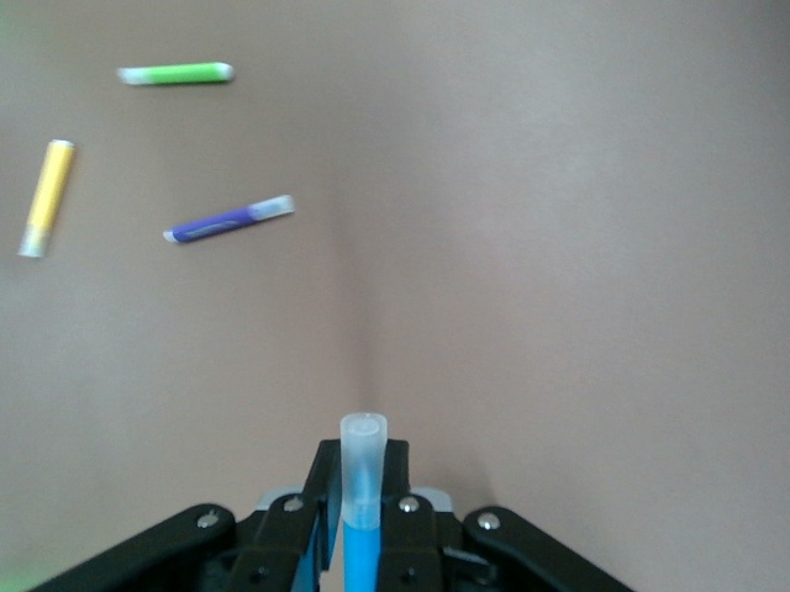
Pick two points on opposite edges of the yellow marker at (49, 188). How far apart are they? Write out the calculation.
Physical size ≈ 13.3 cm
Edge pixels: (31, 256), (63, 141)
Apparent size = √((63 - 31)² + (256 - 141)²) = 119 px
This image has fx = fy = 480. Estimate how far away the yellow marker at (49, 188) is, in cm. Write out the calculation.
Distance from the camera = focal length × physical size / apparent size = 480 × 13.3 / 119 = 53.6 cm
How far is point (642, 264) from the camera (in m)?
0.333
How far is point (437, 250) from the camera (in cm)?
38.2
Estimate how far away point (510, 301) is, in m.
0.360
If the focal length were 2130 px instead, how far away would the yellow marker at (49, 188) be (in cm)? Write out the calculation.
Distance from the camera = focal length × physical size / apparent size = 2130 × 13.3 / 119 = 238.1 cm
